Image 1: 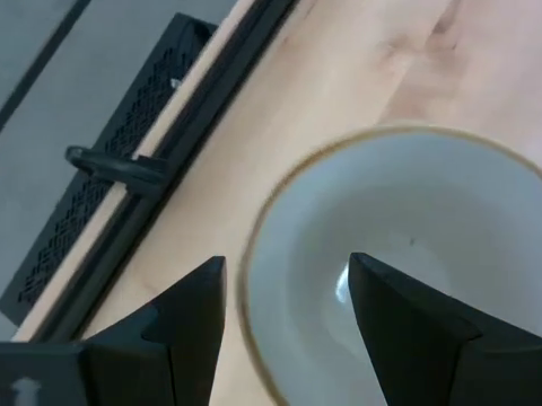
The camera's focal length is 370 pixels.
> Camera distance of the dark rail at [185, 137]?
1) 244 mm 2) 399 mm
1
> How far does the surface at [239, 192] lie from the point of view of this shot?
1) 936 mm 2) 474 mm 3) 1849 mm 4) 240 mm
4
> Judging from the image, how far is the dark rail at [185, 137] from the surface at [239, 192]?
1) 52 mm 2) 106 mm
1
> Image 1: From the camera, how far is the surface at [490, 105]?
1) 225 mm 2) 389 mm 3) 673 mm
1
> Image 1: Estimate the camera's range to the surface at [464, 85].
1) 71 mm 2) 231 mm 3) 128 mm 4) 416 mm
2
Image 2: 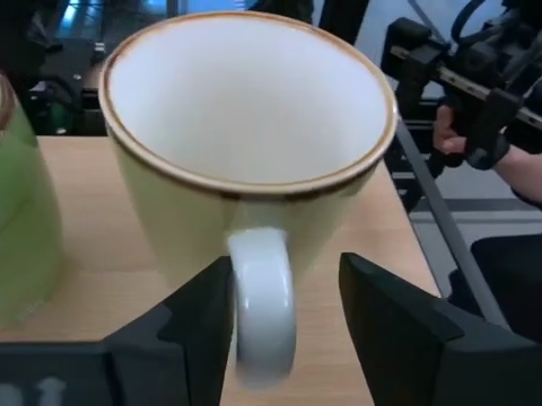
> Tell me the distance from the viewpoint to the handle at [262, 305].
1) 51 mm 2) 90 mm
2
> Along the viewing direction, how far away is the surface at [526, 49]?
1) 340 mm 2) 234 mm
1
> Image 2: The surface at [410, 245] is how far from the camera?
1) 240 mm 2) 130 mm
1
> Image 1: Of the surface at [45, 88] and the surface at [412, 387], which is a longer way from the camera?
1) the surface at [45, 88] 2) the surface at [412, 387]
1
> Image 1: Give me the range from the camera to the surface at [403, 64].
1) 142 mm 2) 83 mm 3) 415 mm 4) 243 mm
4
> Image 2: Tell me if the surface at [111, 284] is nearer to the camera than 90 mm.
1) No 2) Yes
1
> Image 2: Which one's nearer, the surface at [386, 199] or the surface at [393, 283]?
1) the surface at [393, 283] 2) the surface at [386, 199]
1
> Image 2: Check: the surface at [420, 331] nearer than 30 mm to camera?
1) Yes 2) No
2
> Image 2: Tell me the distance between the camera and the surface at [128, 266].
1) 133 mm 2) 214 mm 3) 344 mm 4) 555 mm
2
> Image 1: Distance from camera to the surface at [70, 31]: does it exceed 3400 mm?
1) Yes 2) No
2
